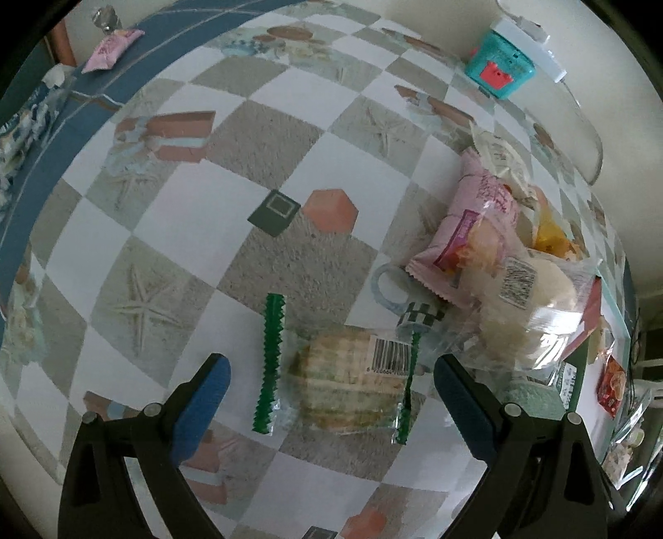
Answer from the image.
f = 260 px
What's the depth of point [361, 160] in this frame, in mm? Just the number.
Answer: 153
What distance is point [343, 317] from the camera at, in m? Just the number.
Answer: 0.133
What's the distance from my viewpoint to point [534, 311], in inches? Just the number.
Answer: 3.2
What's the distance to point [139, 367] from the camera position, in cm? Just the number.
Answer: 10.4
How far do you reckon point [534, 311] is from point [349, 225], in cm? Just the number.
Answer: 10.6
